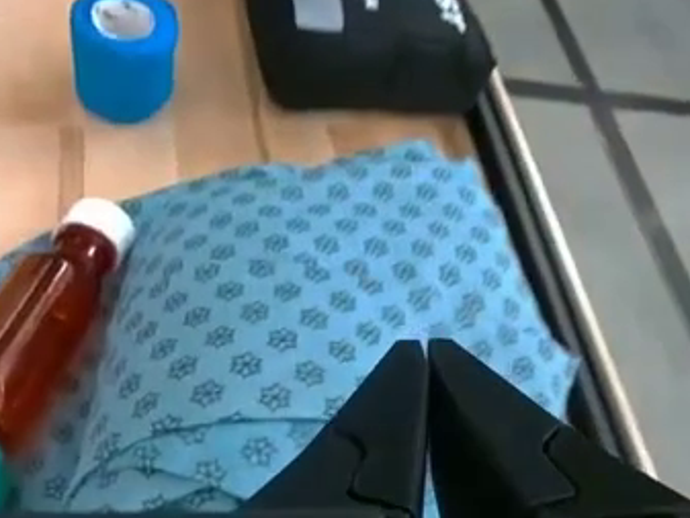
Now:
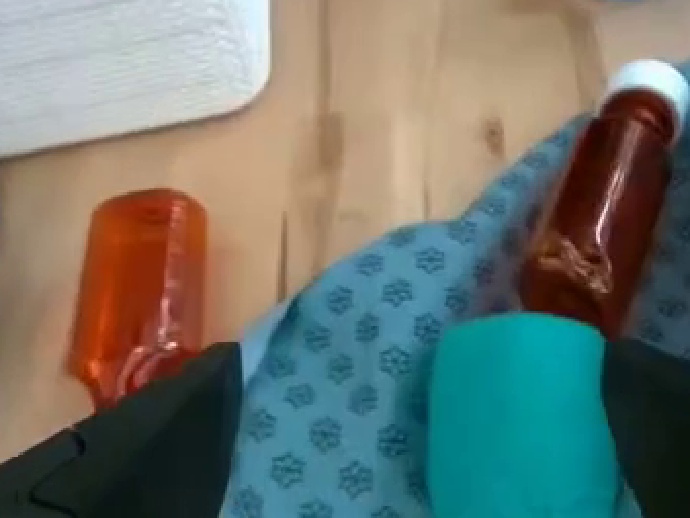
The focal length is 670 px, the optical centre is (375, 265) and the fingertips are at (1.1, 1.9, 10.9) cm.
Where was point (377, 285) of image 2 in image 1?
out of view
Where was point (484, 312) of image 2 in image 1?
out of view
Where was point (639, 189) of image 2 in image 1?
[56, 320]
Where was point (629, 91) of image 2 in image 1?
[76, 226]
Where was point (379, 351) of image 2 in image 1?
out of view
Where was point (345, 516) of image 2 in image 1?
out of view
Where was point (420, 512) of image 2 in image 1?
out of view
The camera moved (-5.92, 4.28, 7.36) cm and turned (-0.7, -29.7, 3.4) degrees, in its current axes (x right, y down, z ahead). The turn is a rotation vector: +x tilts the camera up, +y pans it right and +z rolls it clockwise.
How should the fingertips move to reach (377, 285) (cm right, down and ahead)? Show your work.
In image 1: out of view, so can't triangulate
Estimated depth: about 20.8 cm
Right of the camera = (x - centre x) * depth / focal length = (377 - 375) * 20.8 / 670 = 0.1 cm
Down from the camera = (y - centre y) * depth / focal length = (285 - 265) * 20.8 / 670 = 0.6 cm
From the fingertips = (right, down, depth) - fingertips = (0.1, 0.6, 20.8) - (1.1, 1.9, 10.9) = (-1.0, -1.3, 9.9) cm
Between the fingers? no
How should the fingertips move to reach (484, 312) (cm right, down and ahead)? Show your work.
In image 1: out of view, so can't triangulate
Estimated depth: about 20.6 cm
Right of the camera = (x - centre x) * depth / focal length = (484 - 375) * 20.6 / 670 = 3.4 cm
Down from the camera = (y - centre y) * depth / focal length = (312 - 265) * 20.6 / 670 = 1.4 cm
From the fingertips = (right, down, depth) - fingertips = (3.4, 1.4, 20.6) - (1.1, 1.9, 10.9) = (2.3, -0.5, 9.7) cm
Between the fingers? no
